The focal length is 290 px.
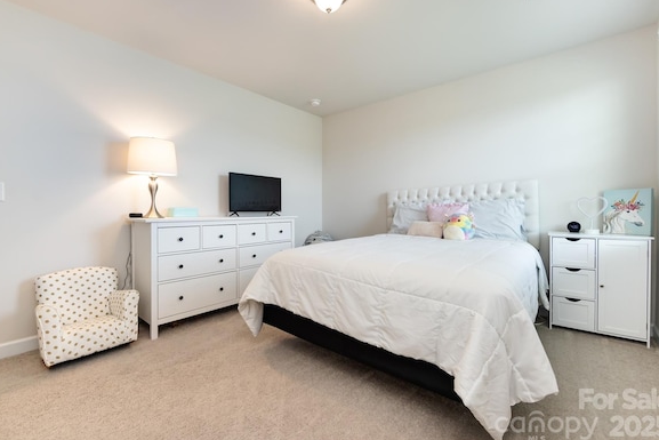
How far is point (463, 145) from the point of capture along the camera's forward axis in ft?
10.8

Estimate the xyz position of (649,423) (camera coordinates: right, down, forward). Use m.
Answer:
(1.50, 0.95, 1.39)

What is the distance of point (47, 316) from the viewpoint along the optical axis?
1.85 metres

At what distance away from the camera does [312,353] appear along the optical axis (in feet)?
6.93

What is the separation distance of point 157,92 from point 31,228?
1.53m

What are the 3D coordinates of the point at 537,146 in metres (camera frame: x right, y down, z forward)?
(2.04, -0.72, 2.85)

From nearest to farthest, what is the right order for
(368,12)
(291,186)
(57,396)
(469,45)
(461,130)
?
(57,396)
(368,12)
(469,45)
(461,130)
(291,186)

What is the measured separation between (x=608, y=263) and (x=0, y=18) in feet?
15.7

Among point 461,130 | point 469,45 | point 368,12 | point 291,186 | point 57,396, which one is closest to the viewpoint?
point 57,396

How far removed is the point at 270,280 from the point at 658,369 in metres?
2.50

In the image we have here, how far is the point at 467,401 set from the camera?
1129 mm

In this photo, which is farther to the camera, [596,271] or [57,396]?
[596,271]

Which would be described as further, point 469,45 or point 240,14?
point 469,45

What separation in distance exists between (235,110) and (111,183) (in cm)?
155

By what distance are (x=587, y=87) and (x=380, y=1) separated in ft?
6.79

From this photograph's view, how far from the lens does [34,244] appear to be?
219cm

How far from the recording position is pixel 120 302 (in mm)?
2248

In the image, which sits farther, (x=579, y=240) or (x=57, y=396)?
(x=579, y=240)

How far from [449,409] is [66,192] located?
3039 millimetres

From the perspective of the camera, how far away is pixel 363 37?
243 cm

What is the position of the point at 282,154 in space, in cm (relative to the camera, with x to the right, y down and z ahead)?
(-65, -91, 403)

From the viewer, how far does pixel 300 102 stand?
12.9 ft

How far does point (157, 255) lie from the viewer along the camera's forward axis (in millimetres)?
2358
